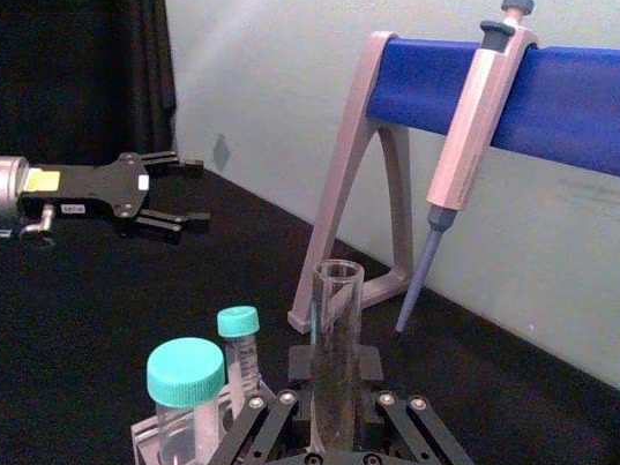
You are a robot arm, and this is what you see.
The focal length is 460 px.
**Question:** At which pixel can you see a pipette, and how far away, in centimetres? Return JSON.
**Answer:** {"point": [465, 135], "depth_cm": 29}

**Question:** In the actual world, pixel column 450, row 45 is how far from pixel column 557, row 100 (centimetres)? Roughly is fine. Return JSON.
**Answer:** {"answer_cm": 10}

